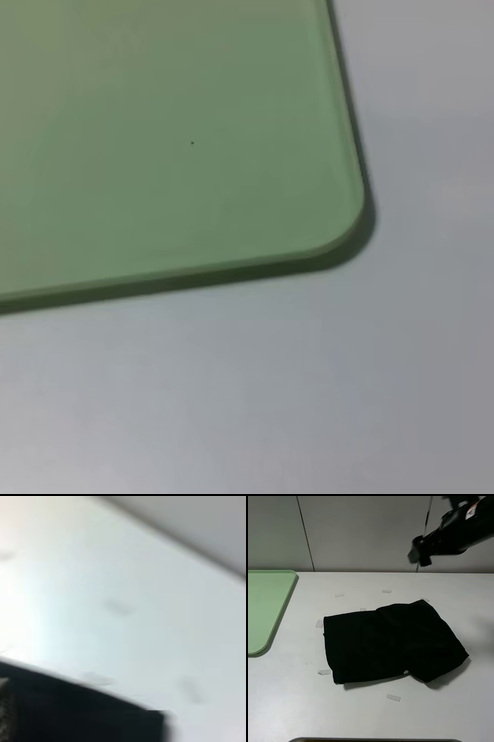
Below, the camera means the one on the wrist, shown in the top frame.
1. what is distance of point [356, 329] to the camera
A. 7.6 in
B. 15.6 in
B.
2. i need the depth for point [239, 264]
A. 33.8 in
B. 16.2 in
B.
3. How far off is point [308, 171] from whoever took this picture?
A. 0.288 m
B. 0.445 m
B.
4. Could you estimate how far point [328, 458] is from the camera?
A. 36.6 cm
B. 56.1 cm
A.
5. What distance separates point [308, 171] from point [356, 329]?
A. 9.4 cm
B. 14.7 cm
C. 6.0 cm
A.
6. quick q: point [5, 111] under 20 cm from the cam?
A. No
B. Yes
A.
